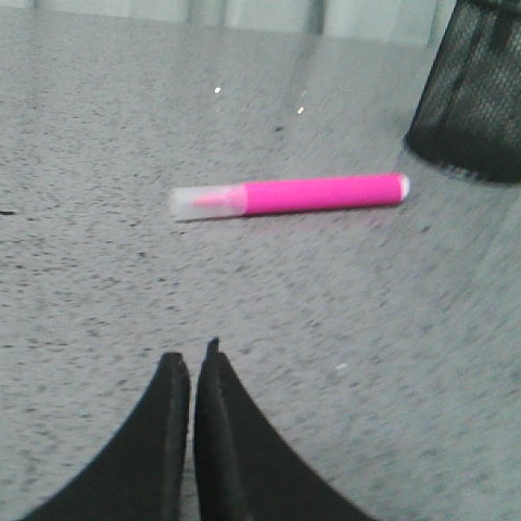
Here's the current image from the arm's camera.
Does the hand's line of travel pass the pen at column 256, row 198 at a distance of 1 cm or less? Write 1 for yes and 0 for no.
0

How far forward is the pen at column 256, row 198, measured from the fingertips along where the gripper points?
15.0 cm

